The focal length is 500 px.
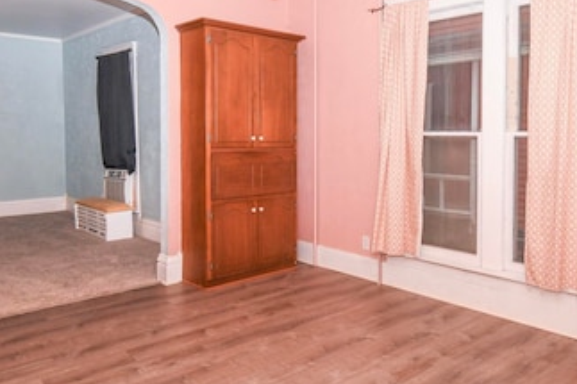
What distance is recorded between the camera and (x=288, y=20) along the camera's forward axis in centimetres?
497

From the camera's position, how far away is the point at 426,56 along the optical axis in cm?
372

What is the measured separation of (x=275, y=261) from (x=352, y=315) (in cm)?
119

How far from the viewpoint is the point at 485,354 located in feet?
9.67

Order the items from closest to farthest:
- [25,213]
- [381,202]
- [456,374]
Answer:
[456,374] < [381,202] < [25,213]

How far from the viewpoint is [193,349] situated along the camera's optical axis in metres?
3.09

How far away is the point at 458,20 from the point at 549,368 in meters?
2.42

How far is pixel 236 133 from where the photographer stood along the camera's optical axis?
423cm

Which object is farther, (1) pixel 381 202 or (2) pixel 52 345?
(1) pixel 381 202

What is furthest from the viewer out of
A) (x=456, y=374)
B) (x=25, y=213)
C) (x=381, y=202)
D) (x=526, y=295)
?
(x=25, y=213)

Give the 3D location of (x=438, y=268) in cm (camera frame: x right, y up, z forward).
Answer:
(117, -58, 389)

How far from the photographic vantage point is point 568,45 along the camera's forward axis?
2922mm

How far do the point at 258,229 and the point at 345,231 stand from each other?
80cm

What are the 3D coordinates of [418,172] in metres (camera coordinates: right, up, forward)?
(1.03, 0.16, 3.86)

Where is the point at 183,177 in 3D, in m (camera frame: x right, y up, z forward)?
(-0.90, 0.14, 4.39)

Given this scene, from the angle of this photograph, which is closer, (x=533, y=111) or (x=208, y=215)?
(x=533, y=111)

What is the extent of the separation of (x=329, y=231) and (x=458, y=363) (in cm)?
206

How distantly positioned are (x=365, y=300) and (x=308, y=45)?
2.43 metres

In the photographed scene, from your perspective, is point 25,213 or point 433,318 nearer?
point 433,318

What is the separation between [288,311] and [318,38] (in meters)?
2.52

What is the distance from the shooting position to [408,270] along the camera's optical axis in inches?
161

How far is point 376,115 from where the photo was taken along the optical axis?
13.8 feet

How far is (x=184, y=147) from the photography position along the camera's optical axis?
435cm
